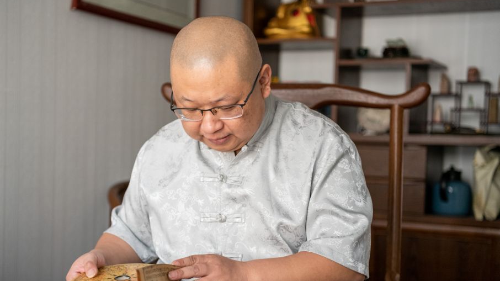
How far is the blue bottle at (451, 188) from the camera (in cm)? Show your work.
Edges: (451, 165), (451, 216)
Real span ~ 25.2 cm
Apparent span = 216 - 165 = 51 px
Focal length ~ 590 px
Depth = focal length * real span / apparent span = 590 * 25.2 / 51 = 291.5 cm
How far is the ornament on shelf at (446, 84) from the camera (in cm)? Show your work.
Edges: (444, 72), (444, 94)
Real span ~ 11.8 cm
Apparent span = 94 - 72 = 22 px
Depth = focal length * real span / apparent span = 590 * 11.8 / 22 = 316.5 cm
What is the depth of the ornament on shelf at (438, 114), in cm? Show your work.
Edges: (437, 103), (437, 123)
Real span ~ 10.4 cm
Apparent span = 123 - 103 = 20 px
Depth = focal length * real span / apparent span = 590 * 10.4 / 20 = 306.8 cm
